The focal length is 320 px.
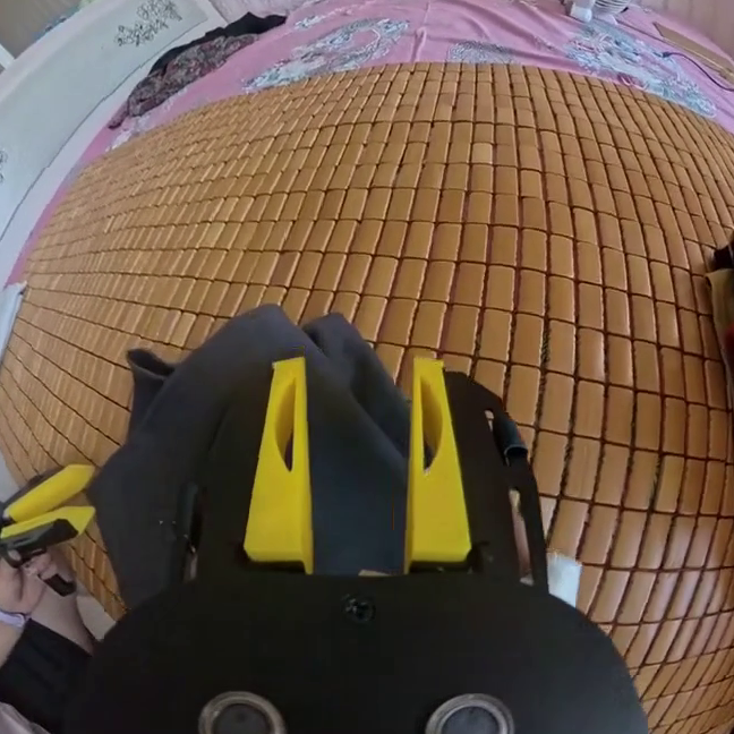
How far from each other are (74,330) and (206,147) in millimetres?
480

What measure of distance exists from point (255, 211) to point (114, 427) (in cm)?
38.1

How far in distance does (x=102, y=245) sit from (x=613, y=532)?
0.977m

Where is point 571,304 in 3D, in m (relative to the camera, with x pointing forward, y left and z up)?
(0.272, -0.202, 0.061)

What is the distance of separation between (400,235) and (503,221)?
0.120m

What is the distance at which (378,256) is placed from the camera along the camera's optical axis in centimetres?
35.0

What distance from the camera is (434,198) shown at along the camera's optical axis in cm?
34.9

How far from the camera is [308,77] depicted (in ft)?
1.841

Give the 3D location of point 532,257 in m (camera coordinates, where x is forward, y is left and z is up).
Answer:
(0.295, -0.174, 0.113)

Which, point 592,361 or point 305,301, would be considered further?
point 305,301

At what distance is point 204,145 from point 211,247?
0.364m

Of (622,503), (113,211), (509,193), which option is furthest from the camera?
(113,211)

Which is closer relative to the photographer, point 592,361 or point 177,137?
point 592,361

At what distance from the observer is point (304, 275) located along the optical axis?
367 millimetres

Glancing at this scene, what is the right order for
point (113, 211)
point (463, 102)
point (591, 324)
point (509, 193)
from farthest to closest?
1. point (113, 211)
2. point (463, 102)
3. point (509, 193)
4. point (591, 324)

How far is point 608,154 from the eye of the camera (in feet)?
1.018

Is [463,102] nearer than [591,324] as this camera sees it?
No

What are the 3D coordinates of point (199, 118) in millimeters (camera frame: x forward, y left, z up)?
(633, 455, 679)

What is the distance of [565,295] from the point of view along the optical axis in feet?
0.905

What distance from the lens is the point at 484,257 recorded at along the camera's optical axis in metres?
0.309

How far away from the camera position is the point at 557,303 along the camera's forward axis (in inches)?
10.85

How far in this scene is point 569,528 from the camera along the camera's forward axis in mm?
216

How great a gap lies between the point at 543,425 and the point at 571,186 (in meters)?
0.299
